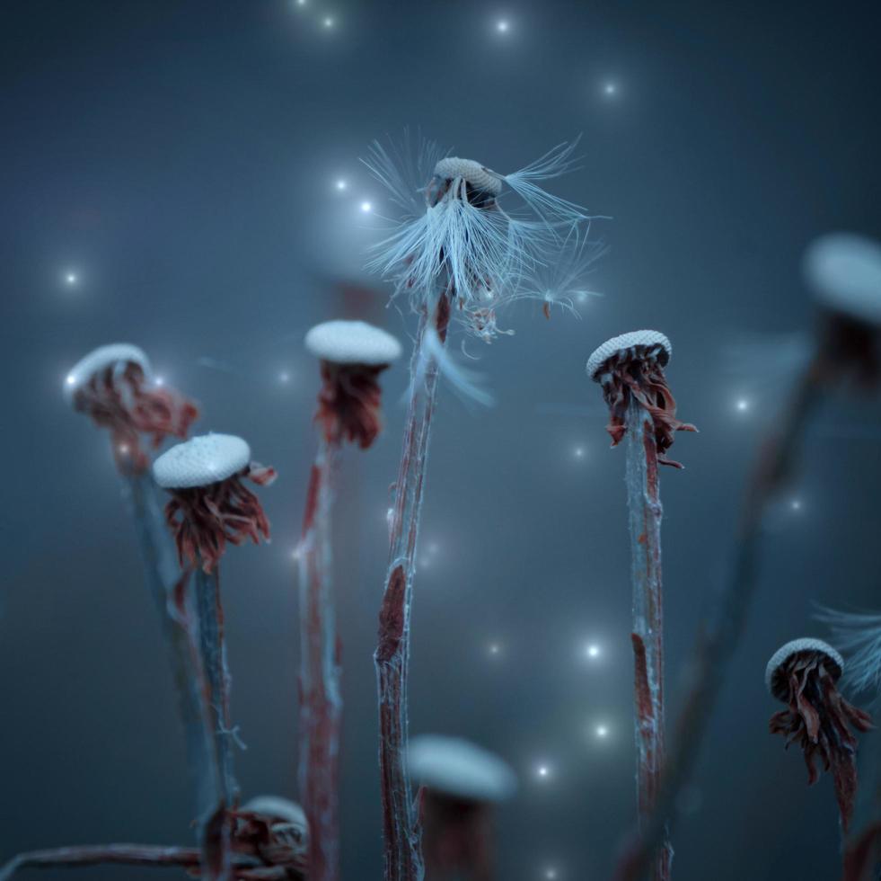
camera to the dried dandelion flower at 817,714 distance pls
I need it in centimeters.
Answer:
around 10.1 cm
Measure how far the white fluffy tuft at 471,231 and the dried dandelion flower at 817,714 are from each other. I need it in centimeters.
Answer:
around 5.9 cm
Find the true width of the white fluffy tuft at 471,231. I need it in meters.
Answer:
around 0.019 m
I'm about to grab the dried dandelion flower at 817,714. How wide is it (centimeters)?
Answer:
around 0.8 cm
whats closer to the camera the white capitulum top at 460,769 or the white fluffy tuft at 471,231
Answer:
the white capitulum top
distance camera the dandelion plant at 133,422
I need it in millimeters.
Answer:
around 89 mm
